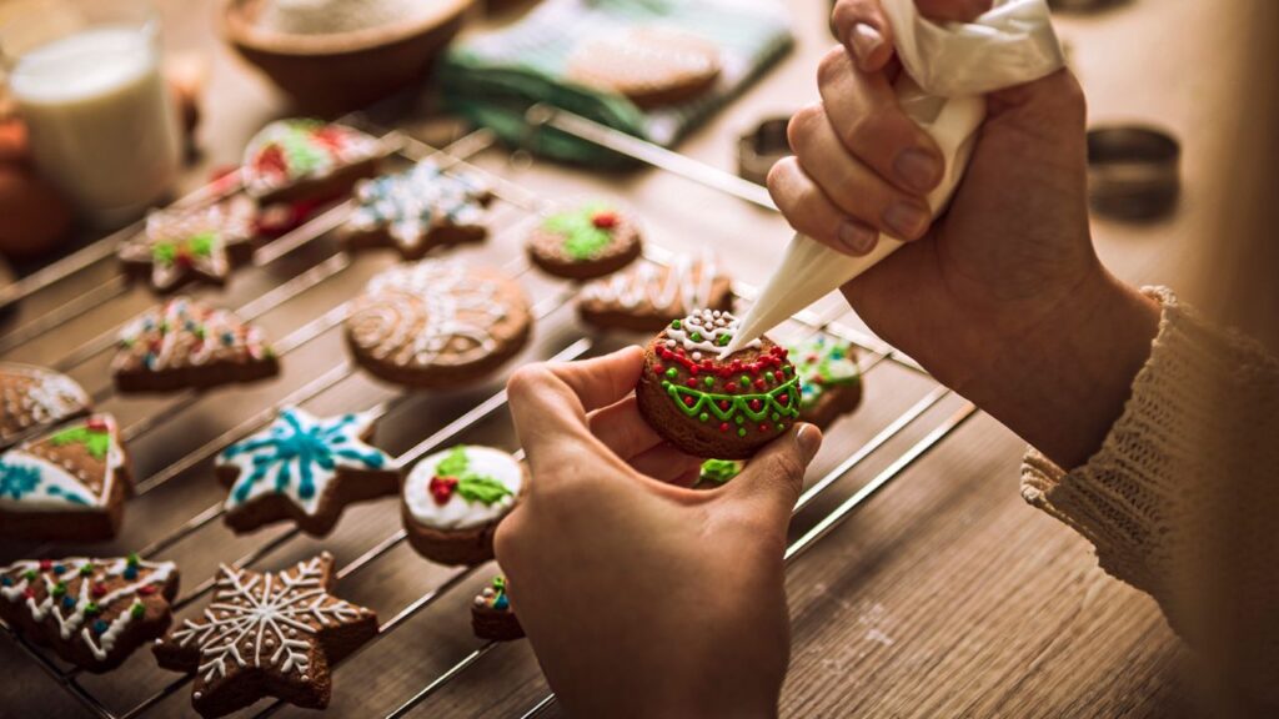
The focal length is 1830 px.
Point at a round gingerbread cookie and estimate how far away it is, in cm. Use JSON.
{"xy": [437, 322], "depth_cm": 72.1}
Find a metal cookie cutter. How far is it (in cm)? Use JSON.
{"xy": [1133, 171], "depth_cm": 79.5}
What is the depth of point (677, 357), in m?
0.578
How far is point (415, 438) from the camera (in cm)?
71.0
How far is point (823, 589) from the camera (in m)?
0.636
